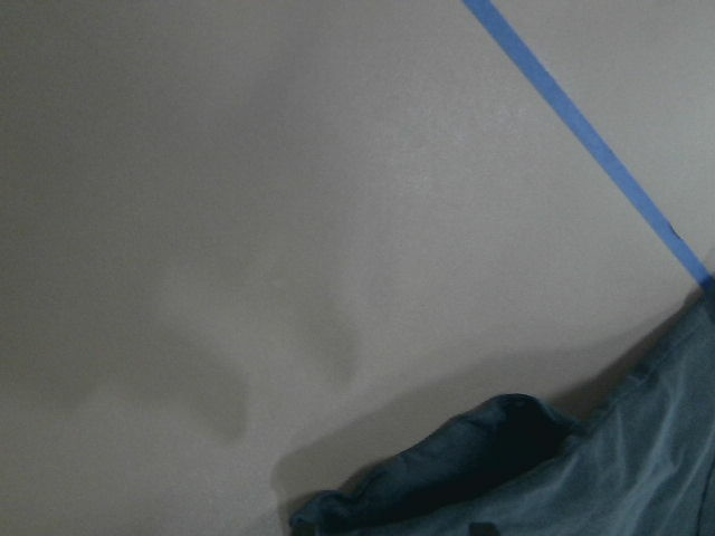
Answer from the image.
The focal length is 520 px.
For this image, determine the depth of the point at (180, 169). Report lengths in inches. about 6.6 in
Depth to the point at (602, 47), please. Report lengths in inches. about 9.5 in
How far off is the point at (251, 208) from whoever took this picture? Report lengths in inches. about 7.1 in
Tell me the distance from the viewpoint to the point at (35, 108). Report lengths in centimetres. about 15.0 cm
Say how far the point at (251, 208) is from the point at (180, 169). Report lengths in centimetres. about 2.6 cm
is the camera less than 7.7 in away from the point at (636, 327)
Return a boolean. false
